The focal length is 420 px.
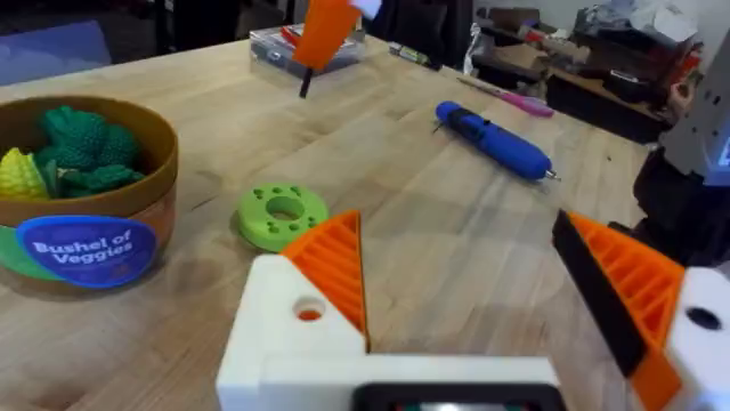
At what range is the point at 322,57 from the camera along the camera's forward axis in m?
0.247

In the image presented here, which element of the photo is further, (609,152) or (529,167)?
(609,152)

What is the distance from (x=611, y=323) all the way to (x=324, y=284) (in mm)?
88

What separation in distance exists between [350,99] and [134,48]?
2.688 metres

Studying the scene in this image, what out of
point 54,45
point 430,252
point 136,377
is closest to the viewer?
point 136,377

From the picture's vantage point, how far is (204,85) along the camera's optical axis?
2.014 ft

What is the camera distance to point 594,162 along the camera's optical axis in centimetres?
72.2

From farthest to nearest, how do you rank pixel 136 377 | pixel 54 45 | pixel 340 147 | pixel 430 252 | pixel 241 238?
pixel 54 45
pixel 340 147
pixel 430 252
pixel 241 238
pixel 136 377

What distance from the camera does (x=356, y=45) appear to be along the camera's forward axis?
2.704 ft

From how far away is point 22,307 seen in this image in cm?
28.3

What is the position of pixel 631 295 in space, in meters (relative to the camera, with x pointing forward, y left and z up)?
(0.122, -0.079, -0.025)

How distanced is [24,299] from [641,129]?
1864mm

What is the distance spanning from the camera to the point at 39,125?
1.041 ft

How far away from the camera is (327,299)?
0.372 feet

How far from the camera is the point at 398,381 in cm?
8.2

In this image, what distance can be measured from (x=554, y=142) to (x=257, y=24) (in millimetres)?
2275

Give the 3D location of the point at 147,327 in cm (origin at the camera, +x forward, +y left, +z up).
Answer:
(29.2, 15.1, -8.3)

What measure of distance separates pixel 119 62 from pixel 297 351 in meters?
3.010

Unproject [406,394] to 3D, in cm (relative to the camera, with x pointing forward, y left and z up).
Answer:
(7.9, -0.9, -3.5)

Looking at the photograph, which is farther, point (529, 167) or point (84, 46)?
point (84, 46)

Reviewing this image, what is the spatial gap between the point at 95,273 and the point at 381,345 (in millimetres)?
211

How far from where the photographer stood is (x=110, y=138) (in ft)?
1.035

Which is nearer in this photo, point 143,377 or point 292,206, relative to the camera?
point 143,377
